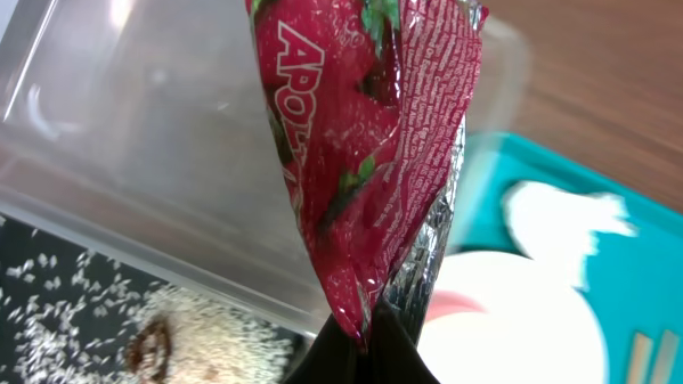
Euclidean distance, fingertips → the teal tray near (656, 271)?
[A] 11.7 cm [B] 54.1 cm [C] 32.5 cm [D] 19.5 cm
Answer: C
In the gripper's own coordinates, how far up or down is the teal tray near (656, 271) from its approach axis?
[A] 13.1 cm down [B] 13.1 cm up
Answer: A
